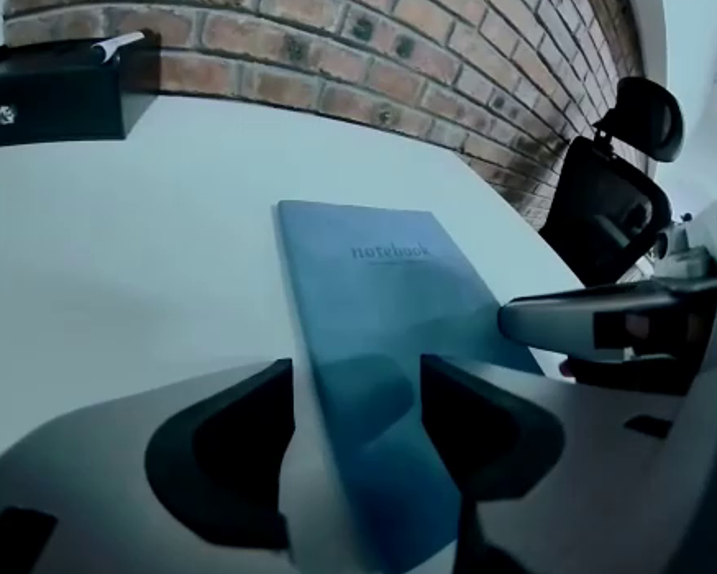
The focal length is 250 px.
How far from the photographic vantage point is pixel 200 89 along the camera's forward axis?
0.227m

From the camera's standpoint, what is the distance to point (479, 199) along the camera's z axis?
34.5cm

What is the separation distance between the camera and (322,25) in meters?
0.212

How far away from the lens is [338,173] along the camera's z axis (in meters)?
0.234

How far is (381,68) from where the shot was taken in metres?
0.289

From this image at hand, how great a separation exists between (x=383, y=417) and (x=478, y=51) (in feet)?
1.827

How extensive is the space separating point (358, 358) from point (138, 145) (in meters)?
0.247

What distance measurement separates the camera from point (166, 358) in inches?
3.65

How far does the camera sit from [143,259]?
0.358 feet

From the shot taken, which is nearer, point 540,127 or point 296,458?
point 296,458

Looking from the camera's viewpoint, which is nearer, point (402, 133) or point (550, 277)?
point (550, 277)

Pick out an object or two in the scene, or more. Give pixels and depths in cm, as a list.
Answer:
- cover [386, 282]: 16.2 cm

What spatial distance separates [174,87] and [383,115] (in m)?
0.329

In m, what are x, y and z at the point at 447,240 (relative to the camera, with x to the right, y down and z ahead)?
(0.082, -0.042, 0.220)

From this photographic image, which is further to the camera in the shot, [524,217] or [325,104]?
[524,217]

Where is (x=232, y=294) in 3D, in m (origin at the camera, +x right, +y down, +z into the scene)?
(-0.065, 0.005, 0.122)

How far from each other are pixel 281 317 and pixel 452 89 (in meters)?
0.496

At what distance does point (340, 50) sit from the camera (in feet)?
0.817
